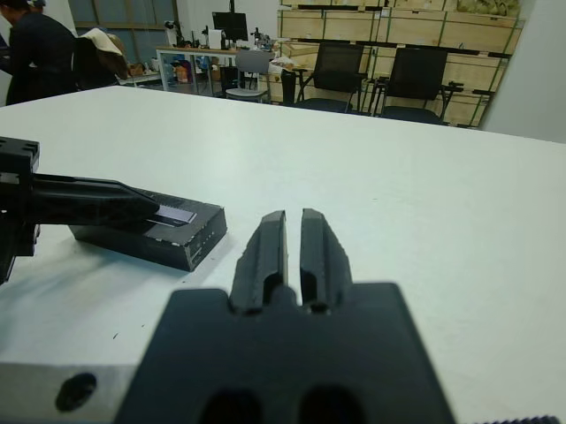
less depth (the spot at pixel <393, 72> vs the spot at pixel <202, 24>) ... The spot at pixel <393, 72>.
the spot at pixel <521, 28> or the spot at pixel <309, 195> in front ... The spot at pixel <309, 195>.
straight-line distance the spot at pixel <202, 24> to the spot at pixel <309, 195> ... 5.09 m.
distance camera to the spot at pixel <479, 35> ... 2.24 m.
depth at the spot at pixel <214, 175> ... 0.34 m.
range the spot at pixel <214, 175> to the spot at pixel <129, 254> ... 0.16 m.
